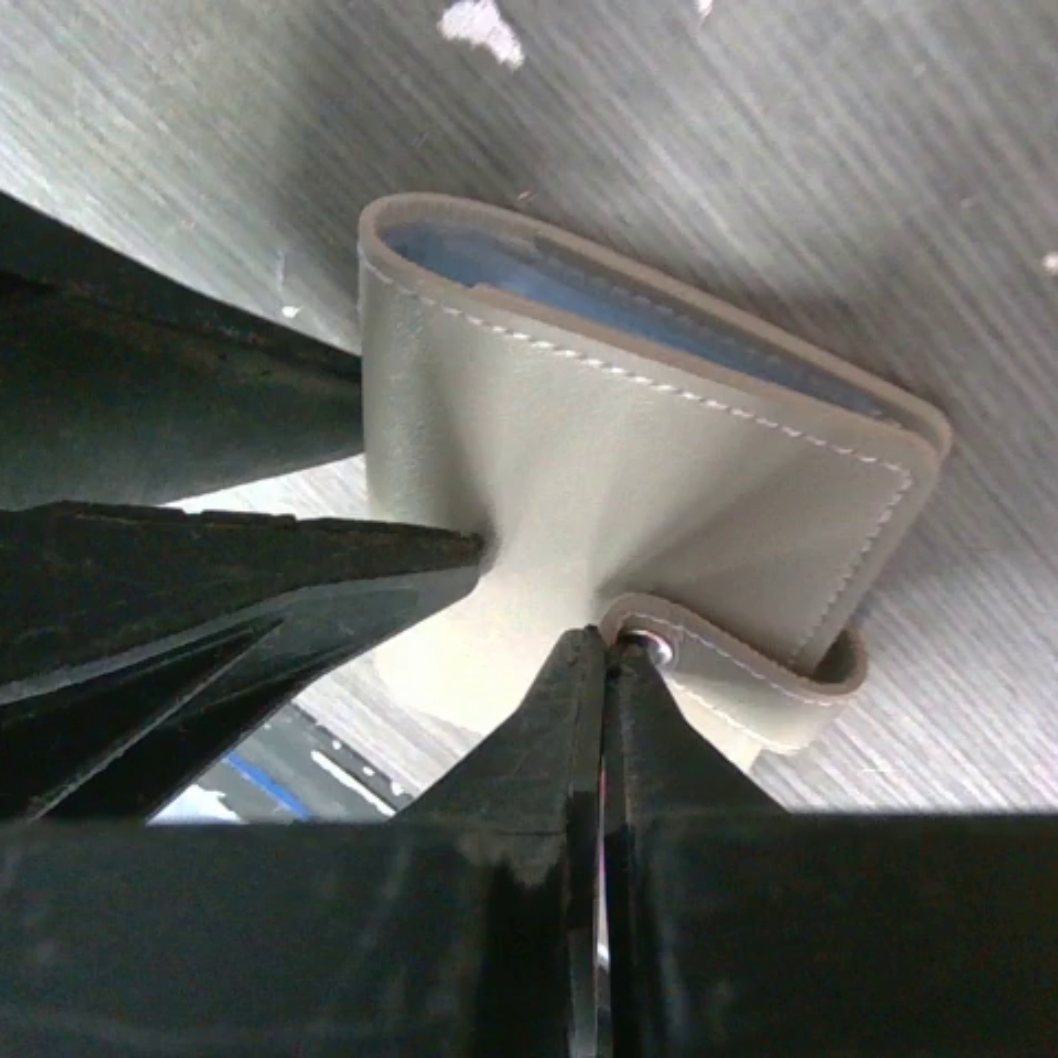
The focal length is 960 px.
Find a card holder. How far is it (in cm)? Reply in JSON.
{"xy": [686, 472], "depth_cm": 11.8}
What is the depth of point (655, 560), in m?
0.129
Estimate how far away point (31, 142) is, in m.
0.148
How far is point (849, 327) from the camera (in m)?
0.114
